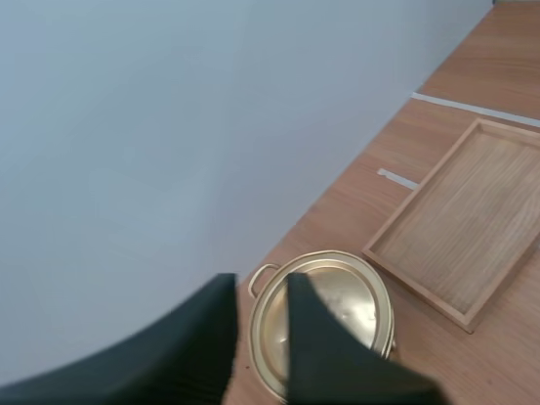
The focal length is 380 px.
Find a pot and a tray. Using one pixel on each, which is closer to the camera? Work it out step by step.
Pot: at (351, 296), depth ≈ 41.5 cm
Tray: at (481, 213), depth ≈ 47.1 cm
Depths: 41.5 < 47.1
Answer: pot
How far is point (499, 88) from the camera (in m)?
0.590
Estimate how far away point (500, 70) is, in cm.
61.1
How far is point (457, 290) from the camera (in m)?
0.430
